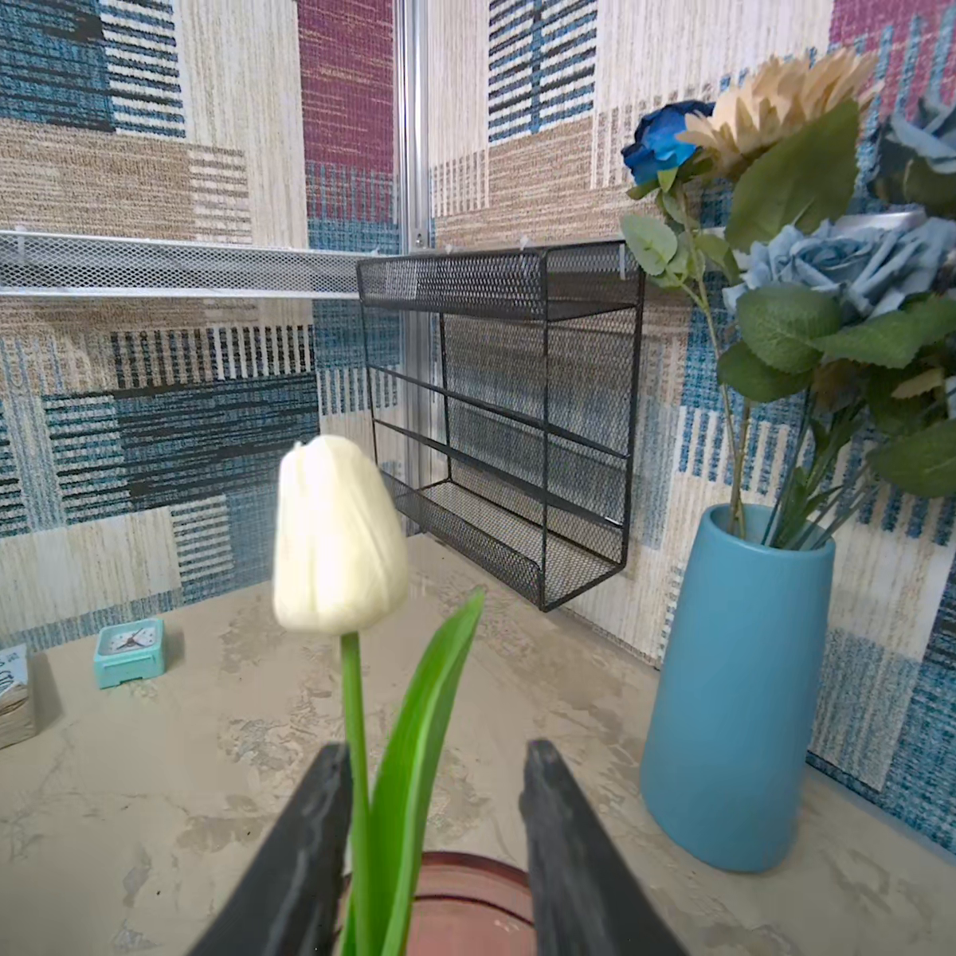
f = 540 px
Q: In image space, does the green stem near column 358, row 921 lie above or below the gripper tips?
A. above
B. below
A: B
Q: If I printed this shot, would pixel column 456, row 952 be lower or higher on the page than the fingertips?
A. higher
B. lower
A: B
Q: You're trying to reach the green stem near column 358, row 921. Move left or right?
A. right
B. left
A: B
